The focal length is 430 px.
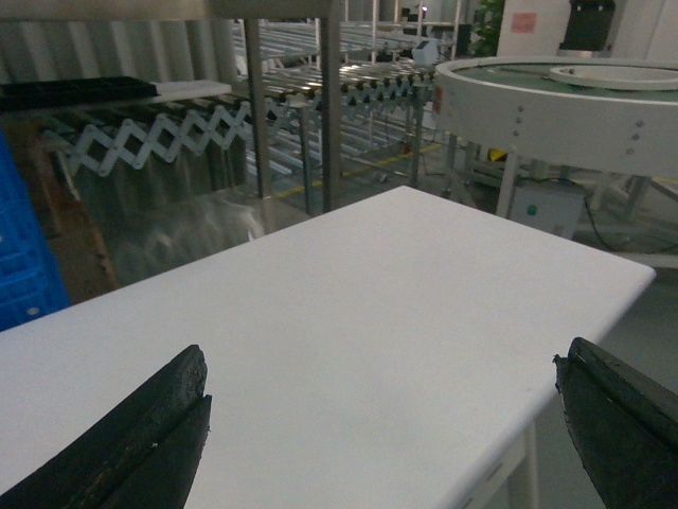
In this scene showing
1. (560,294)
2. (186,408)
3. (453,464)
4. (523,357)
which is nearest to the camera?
(186,408)

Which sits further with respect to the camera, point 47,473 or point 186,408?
point 186,408

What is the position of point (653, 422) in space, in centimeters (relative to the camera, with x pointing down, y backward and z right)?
(2.8, -7.8, 5.5)

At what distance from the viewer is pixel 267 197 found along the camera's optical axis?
1.595 meters

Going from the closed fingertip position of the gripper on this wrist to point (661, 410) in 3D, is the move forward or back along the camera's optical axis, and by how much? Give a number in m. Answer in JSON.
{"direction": "back", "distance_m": 0.023}

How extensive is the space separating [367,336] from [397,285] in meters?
0.121

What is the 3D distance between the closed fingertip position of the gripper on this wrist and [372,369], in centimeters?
36.6

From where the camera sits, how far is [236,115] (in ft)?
5.445

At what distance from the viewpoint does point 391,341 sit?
1.625 ft

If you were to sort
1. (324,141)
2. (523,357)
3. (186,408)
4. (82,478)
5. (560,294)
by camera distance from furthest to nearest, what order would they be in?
(324,141), (560,294), (523,357), (186,408), (82,478)

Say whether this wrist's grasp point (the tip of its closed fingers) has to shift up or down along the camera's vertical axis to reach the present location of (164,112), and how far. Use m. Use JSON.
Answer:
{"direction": "up", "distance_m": 0.534}

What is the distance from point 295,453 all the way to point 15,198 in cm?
44.6

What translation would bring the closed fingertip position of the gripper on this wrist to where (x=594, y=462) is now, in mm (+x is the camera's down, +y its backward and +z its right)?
(19, 10, 43)

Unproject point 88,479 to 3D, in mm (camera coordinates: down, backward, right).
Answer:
(33, -67, -41)

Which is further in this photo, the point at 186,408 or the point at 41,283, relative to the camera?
the point at 41,283

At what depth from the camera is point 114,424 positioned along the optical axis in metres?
0.075

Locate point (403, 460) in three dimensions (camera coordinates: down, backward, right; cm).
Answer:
(16.4, -36.1, 4.5)

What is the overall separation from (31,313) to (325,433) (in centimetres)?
44.3

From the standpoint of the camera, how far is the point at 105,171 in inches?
53.72

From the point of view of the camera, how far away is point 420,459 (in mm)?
362

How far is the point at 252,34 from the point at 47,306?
1.053 meters

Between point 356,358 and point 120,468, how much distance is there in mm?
407

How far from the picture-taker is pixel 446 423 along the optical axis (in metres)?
0.394

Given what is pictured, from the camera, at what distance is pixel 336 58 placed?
109.4cm

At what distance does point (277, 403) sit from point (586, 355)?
1.197 feet

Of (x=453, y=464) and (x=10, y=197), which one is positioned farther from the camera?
(x=10, y=197)

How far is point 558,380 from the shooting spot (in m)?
0.115
